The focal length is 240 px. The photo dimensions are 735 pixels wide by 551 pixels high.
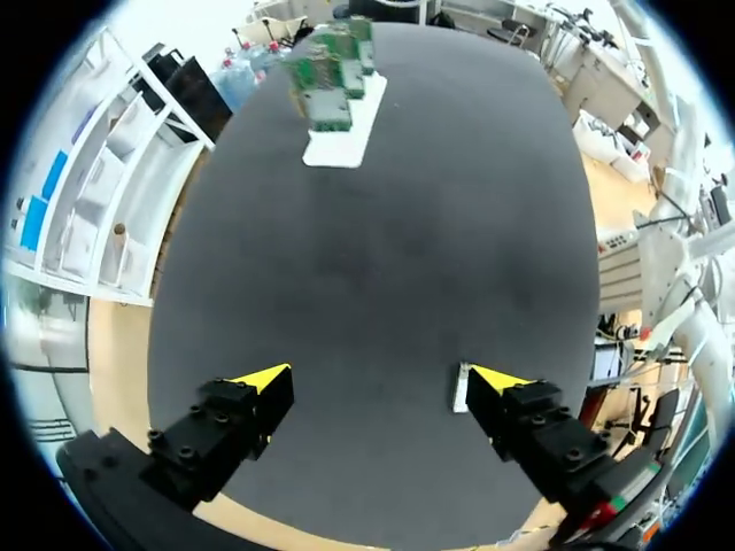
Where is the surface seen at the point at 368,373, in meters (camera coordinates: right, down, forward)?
(-0.011, 0.098, 0.241)

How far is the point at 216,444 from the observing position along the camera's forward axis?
0.132ft

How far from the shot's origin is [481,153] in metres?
0.291

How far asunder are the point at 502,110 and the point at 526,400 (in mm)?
458

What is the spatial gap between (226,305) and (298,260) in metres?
0.114

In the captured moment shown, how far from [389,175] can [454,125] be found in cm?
14.6

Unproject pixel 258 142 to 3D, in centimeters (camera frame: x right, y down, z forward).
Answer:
(-19.8, -22.8, 31.6)

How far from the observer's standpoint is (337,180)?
290mm

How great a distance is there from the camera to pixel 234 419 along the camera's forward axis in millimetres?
55

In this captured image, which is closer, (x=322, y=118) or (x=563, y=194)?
(x=322, y=118)

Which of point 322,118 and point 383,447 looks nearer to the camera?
point 383,447

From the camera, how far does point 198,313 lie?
263 millimetres

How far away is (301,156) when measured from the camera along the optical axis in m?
0.303

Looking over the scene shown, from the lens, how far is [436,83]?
0.329 metres

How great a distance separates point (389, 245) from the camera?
0.268 meters

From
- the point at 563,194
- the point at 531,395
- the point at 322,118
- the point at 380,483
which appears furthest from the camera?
the point at 563,194

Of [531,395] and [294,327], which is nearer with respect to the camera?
[531,395]

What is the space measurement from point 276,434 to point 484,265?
31.8 centimetres

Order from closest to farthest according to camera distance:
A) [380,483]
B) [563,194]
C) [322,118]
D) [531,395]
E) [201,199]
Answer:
[531,395] < [380,483] < [322,118] < [563,194] < [201,199]

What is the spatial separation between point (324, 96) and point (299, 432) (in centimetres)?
38.2

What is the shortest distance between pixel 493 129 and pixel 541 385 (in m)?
0.385

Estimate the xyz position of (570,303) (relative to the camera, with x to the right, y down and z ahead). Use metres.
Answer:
(0.251, 0.030, 0.243)

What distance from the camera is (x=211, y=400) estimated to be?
0.059 meters
